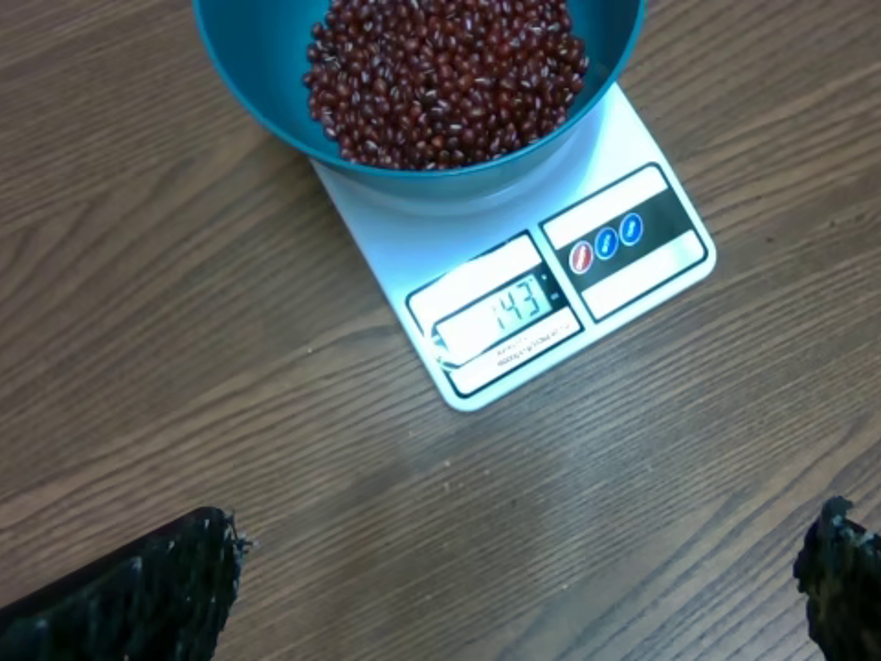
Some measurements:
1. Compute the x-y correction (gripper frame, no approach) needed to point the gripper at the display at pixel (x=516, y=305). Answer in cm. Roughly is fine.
left: 1 centimeter / down: 4 centimeters
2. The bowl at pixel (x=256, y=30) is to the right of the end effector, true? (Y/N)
N
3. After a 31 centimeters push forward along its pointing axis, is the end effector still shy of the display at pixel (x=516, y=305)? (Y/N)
N
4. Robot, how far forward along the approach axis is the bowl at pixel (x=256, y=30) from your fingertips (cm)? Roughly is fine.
20 centimeters
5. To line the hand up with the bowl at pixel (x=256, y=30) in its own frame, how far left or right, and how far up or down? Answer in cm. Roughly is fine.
left: 11 centimeters, up: 8 centimeters
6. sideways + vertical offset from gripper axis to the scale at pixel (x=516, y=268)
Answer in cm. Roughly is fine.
left: 1 centimeter, down: 3 centimeters
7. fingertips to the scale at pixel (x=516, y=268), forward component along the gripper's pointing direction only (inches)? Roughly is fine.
8 inches
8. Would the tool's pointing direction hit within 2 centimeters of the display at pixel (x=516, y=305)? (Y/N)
N
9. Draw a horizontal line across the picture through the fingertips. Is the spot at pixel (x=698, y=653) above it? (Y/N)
N
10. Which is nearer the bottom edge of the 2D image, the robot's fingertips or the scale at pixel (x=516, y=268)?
the robot's fingertips
